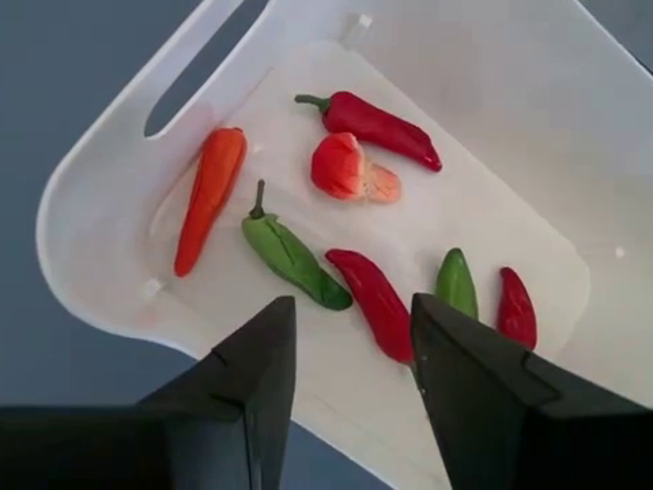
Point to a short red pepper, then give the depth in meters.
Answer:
(514, 306), 0.196 meters

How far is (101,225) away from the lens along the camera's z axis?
0.12 m

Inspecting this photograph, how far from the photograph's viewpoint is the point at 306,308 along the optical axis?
180mm

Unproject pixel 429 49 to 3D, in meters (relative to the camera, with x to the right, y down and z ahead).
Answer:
(0.041, -0.078, 0.177)

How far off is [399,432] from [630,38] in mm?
227

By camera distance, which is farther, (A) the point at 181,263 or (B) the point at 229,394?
(A) the point at 181,263

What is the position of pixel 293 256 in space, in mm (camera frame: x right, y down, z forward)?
(-13, 5, 173)

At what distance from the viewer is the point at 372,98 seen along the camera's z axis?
19.1 cm

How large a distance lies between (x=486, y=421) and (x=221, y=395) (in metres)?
0.04

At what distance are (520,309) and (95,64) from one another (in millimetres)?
201

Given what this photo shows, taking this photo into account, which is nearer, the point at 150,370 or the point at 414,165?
the point at 150,370

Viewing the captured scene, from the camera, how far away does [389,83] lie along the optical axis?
0.19 meters

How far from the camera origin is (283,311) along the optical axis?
9.3 cm

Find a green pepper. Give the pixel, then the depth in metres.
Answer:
(291, 259), 0.173 metres

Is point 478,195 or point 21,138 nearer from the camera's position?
point 21,138

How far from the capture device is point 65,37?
0.533 feet

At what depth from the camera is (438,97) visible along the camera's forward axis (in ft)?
0.62

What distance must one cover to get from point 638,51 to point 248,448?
274 millimetres

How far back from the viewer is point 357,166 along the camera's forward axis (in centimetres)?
18.2

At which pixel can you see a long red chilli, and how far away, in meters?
(370,125), 0.183 meters
